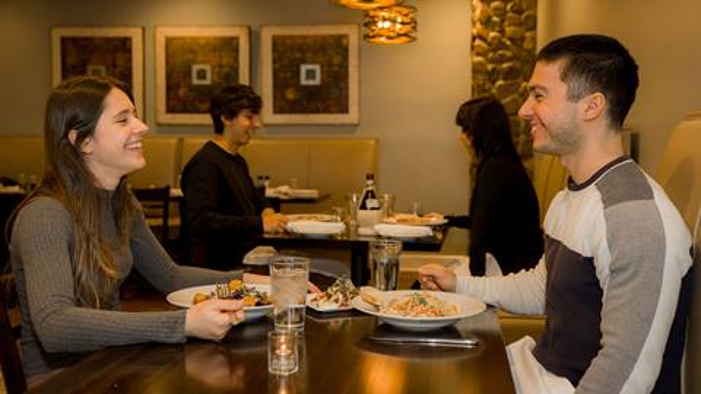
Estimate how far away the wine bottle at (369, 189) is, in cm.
347.3
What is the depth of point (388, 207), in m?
3.813
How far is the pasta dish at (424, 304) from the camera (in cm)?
161.3
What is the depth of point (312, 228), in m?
3.229
